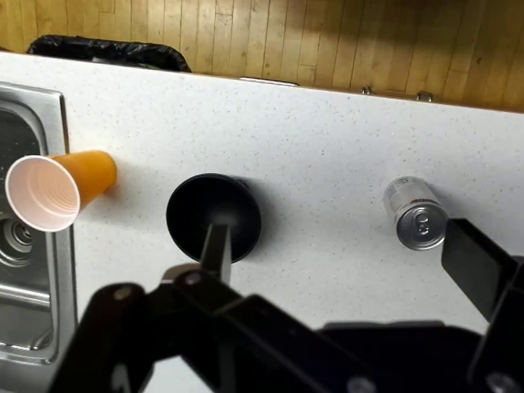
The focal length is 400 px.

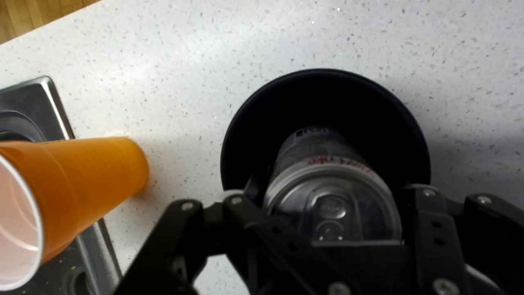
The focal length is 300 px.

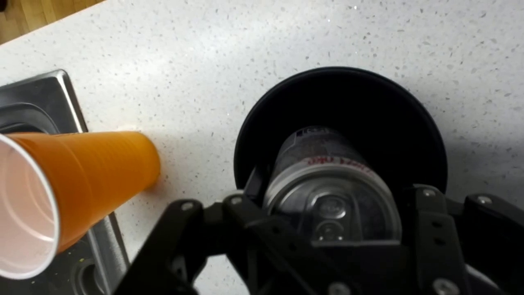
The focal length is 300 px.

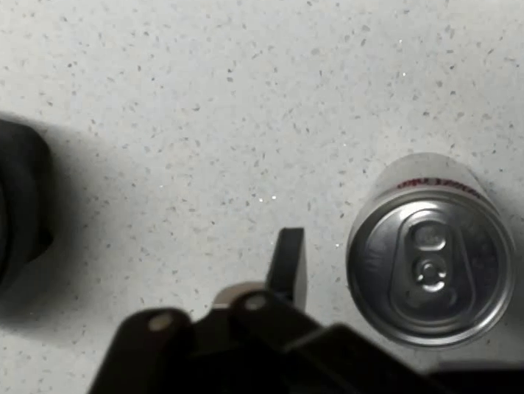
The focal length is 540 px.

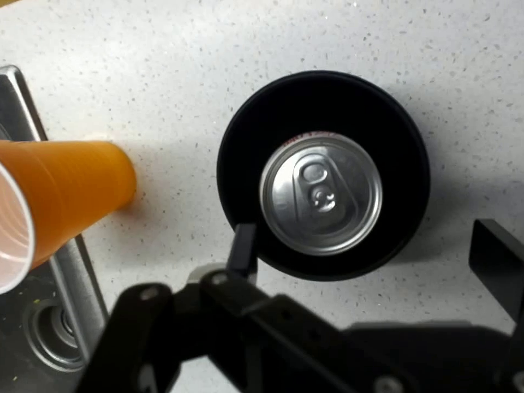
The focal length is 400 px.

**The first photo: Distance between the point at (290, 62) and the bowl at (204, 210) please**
The distance is about 91.7 cm.

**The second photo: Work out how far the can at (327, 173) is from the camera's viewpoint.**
About 11.7 cm.

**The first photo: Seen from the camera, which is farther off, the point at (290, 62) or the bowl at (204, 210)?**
The point at (290, 62).

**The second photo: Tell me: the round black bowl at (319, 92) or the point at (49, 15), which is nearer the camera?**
It looks like the round black bowl at (319, 92) is nearer.

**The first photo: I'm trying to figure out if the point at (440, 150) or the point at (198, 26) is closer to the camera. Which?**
The point at (440, 150), I think.

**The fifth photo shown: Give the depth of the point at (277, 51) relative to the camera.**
The point at (277, 51) sits about 27.2 cm away.

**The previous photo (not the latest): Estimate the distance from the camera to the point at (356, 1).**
Depth: 25.9 cm.

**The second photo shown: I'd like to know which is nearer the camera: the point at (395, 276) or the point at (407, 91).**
The point at (395, 276) sits closer.

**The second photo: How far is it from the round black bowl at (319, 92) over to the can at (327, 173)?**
roughly 6.6 cm

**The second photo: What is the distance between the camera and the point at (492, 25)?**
Around 19.3 cm.

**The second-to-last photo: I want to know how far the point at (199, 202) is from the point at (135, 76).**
About 7.3 cm.

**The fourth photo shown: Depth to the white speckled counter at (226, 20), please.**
Roughly 27.8 cm.

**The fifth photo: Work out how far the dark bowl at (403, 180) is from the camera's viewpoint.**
It's about 21.5 cm away.

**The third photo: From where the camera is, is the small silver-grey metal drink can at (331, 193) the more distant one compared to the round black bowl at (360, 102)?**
nope

